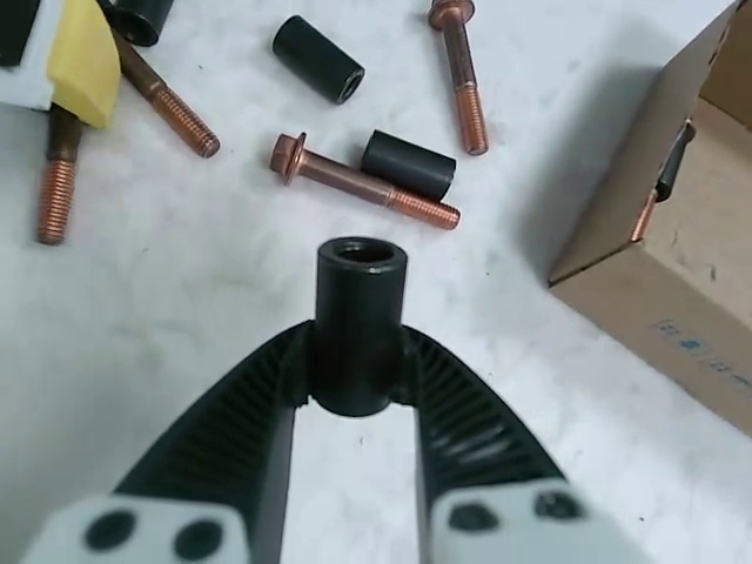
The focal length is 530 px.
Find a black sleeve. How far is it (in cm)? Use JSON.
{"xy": [361, 300], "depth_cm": 11.3}
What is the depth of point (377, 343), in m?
0.117
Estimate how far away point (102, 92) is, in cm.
17.2
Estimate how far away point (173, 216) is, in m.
0.183
